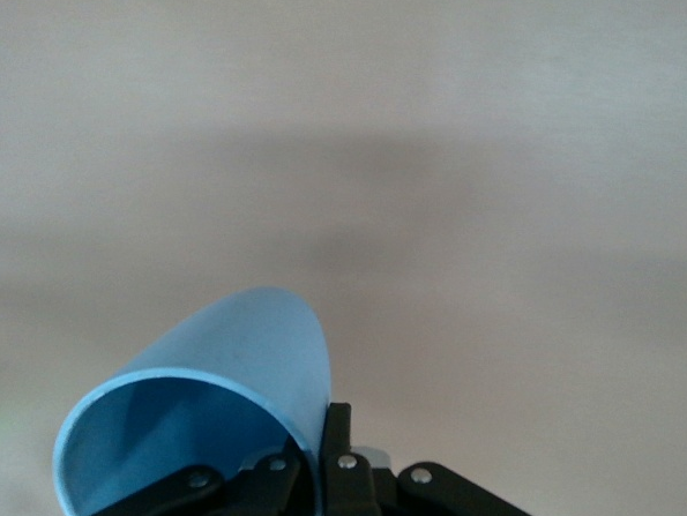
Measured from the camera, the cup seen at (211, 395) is 19cm away.
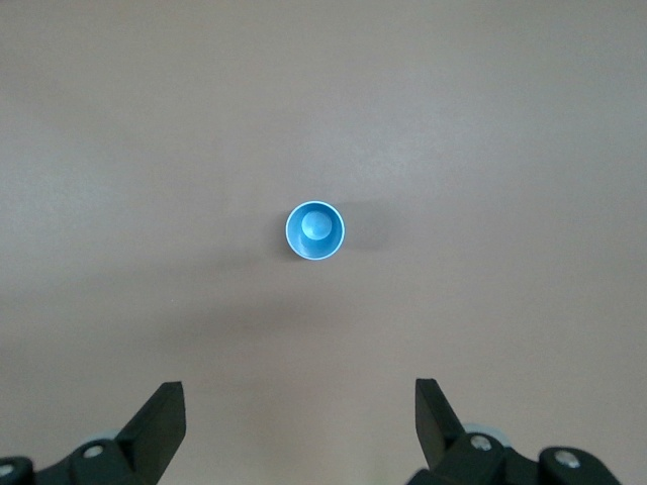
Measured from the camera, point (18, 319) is 65cm away.
